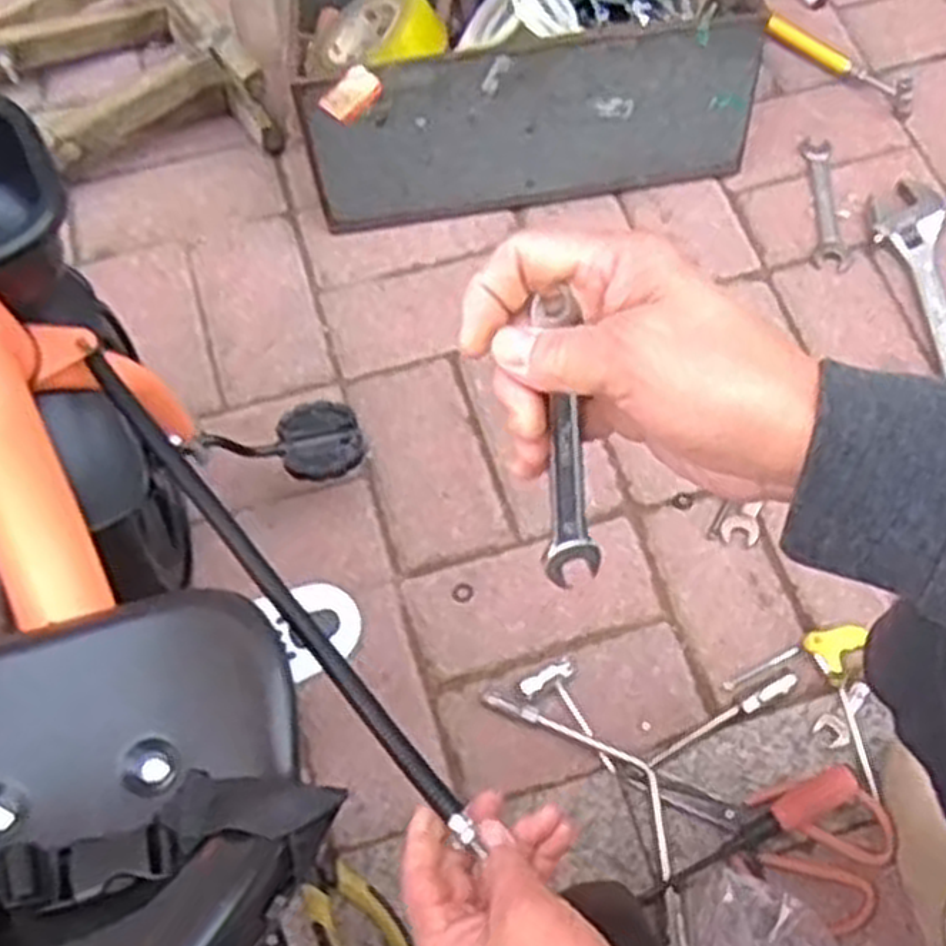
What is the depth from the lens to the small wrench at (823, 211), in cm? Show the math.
Edge pixels: (815, 141), (832, 264)
Physical size parallel to the image plane: about 11.9 cm
Apparent size = sqrt((832 - 815)^2 + (264 - 141)^2) = 124 px
Focal length: about 1100 px
Depth = focal length * physical size / apparent size = 1100 * 11.9 / 124 = 105.6 cm
